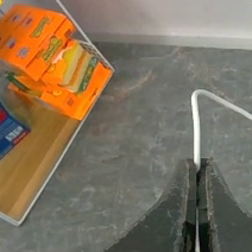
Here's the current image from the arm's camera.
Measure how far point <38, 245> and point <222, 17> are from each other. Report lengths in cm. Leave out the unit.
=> 45.2
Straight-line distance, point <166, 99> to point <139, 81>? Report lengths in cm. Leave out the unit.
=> 6.9
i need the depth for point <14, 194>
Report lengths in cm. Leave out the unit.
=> 77.4
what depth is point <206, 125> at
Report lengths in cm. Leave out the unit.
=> 69.4
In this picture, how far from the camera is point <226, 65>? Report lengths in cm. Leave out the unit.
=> 73.2
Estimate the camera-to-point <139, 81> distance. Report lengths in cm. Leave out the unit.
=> 79.5
